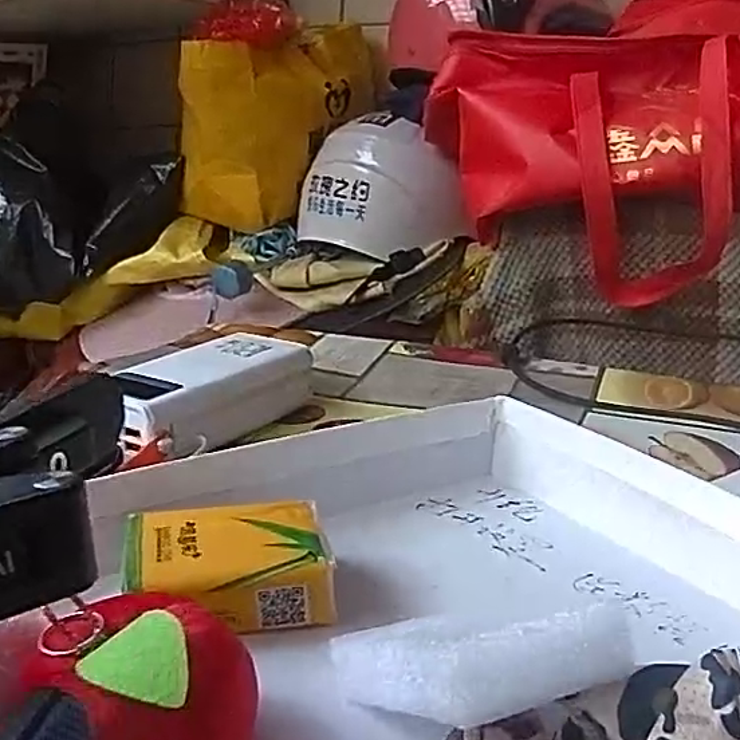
Question: Sweeping your eyes across the image from right to left, which do you reach first, the yellow tissue pack or the patterned cloth scrunchie?
(A) the patterned cloth scrunchie
(B) the yellow tissue pack
Answer: (A) the patterned cloth scrunchie

Question: To bring the camera into contact with one of the yellow tissue pack or the red plush apple, which needs less travel?
(A) the red plush apple
(B) the yellow tissue pack
Answer: (A) the red plush apple

Question: Suppose the patterned cloth scrunchie and the white foam block at 489,657 swapped positions. From the camera's view, which side of the patterned cloth scrunchie would the white foam block at 489,657 sit on, left or right?
(A) left
(B) right
Answer: (B) right

Question: If this photo were flipped top to bottom, would the yellow tissue pack appear to the left or right of the white foam block at 489,657?
(A) right
(B) left
Answer: (B) left

Question: Mirror this picture across its vertical midline: is the red plush apple now left or right of centre?
(A) left
(B) right
Answer: (B) right

Question: If a depth image from this camera shows near things brighter, would the yellow tissue pack appear darker than the red plush apple?
(A) no
(B) yes
Answer: (B) yes

